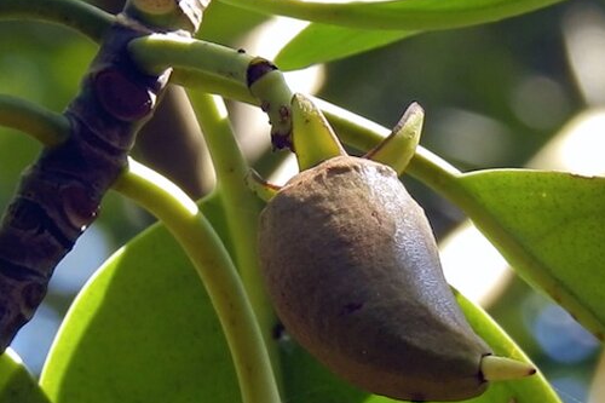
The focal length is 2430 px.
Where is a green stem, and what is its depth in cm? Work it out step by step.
Pixel: (339, 120)
Edge pixels: (177, 67), (457, 173)
Apparent size = sqrt((457 - 177)**2 + (173 - 67)**2) = 299 px
Actual size ~ 3.6 cm
Distance from the camera = focal length * actual size / apparent size = 2430 * 3.6 / 299 = 29.3 cm
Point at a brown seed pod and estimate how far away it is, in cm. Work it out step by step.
Pixel: (368, 285)
Edge pixels: (293, 178), (450, 398)
Apparent size = sqrt((450 - 293)**2 + (398 - 178)**2) = 270 px
Actual size ~ 2.7 cm
Distance from the camera = focal length * actual size / apparent size = 2430 * 2.7 / 270 = 24.3 cm
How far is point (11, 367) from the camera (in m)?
0.302
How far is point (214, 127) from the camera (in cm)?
30.6
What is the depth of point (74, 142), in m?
0.283
